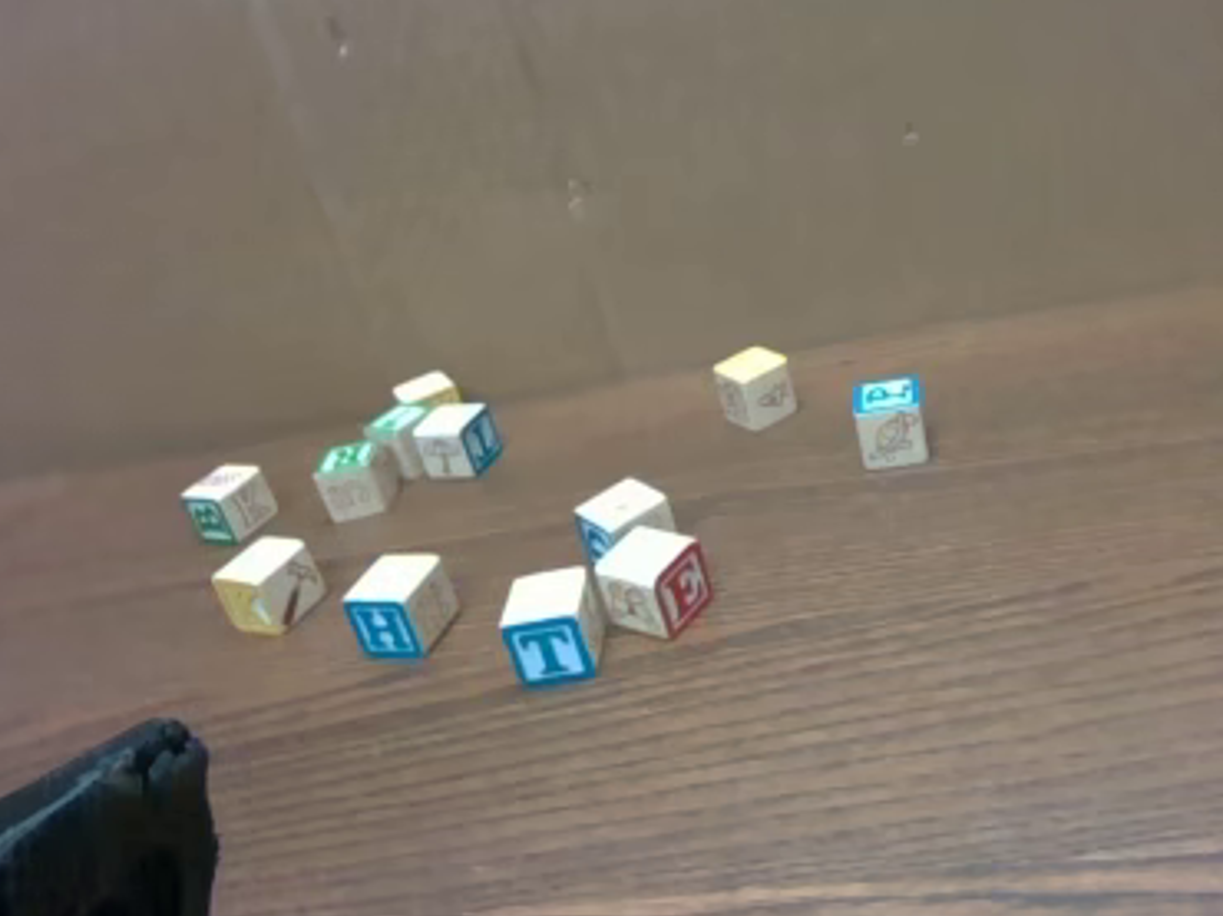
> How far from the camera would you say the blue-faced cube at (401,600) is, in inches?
16.8 inches
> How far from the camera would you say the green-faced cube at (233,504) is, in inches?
21.9 inches
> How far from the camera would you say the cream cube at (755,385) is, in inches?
21.6 inches
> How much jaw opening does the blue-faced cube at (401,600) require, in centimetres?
4.1 centimetres
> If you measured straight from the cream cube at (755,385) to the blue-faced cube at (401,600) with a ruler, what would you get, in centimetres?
20.5 centimetres
